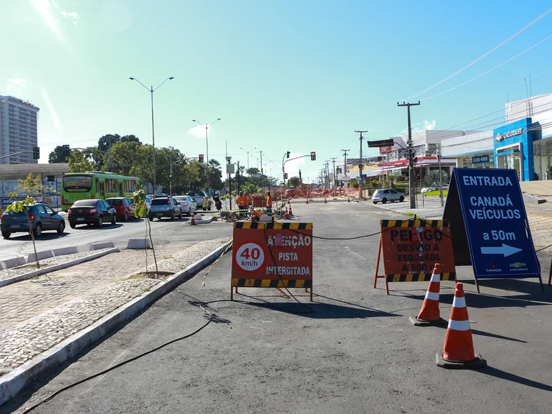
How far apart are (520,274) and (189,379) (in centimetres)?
658

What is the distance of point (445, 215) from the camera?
966 centimetres

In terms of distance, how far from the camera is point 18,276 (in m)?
10.8

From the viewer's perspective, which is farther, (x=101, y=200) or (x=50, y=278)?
(x=101, y=200)

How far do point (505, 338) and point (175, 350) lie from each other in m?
3.98

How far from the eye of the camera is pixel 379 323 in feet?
22.2

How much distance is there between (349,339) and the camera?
19.9 ft

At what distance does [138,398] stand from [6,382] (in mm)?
1227

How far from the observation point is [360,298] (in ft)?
27.5

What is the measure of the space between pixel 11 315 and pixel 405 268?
21.0 feet

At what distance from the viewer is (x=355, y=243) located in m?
16.7

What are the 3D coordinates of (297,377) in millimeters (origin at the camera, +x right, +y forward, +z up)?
(216, 4867, -1685)

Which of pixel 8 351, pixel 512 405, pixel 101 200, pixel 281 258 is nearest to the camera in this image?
pixel 512 405

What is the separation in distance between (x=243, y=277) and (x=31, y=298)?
3.74 meters

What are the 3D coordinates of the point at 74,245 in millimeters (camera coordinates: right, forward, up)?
(-7716, 19188, -1467)

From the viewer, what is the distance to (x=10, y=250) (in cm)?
1772

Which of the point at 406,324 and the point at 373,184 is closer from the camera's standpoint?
the point at 406,324

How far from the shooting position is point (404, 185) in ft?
242

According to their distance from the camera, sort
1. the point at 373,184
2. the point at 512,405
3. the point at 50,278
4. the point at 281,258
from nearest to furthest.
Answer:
the point at 512,405, the point at 281,258, the point at 50,278, the point at 373,184

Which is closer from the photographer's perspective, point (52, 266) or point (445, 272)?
point (445, 272)

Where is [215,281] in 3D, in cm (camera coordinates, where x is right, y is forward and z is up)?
(-125, 1027, -155)

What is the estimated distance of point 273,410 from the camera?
4119 millimetres

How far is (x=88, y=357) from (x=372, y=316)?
385 cm
